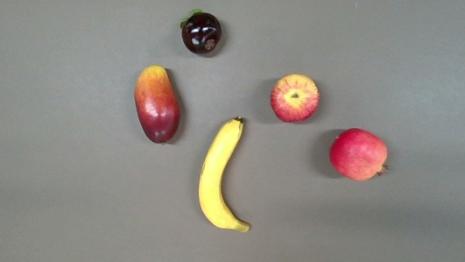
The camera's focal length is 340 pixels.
Which of the banana or the apple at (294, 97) survives longer if the picture is cropped downward from its top?
(A) the banana
(B) the apple
=> A
To approach the apple from the side away from the banana, do I come in from the right or left, in the camera view?
(A) right
(B) left
=> A
Along the image's horizontal, which way should someone push the apple to move it toward the banana, right or left?
(A) left
(B) right
=> A
Sweeping a ruler's edge bottom-to-top across the picture, which object does it meet first, the apple or the banana?
(A) the apple
(B) the banana
=> B
